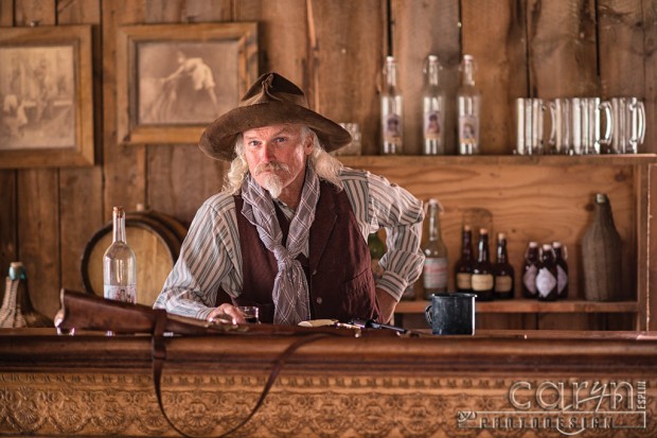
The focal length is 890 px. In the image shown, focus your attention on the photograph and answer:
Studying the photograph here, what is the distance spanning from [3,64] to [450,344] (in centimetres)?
313

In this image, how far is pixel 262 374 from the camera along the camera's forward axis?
69.2 inches

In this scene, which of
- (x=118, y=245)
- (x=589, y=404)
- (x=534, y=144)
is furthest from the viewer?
(x=534, y=144)

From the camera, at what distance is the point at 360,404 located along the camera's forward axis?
1761 mm

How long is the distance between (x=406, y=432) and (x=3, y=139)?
9.85ft

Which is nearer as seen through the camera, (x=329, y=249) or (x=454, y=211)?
(x=329, y=249)

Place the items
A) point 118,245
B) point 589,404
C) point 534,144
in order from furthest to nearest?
point 534,144 > point 118,245 > point 589,404

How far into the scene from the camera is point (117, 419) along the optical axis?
1798 mm

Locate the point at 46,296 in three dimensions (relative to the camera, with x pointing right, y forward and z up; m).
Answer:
(-1.32, 4.13, -0.36)

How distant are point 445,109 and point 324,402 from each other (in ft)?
7.93

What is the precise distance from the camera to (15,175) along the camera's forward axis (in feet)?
13.6

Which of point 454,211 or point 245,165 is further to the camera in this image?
point 454,211

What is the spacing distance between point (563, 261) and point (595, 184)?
0.38m

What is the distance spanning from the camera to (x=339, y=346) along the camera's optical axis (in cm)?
174

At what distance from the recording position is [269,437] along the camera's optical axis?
5.82 feet

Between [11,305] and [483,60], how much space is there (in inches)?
90.1

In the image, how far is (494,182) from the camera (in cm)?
399

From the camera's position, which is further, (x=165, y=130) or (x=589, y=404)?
(x=165, y=130)

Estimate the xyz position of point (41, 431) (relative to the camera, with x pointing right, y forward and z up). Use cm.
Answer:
(-59, 183, -44)

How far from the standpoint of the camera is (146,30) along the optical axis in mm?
4016

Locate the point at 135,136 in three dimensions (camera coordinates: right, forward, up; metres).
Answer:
(-0.88, 4.03, 0.38)

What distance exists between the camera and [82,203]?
4129 mm

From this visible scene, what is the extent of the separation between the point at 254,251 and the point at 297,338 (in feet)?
2.76
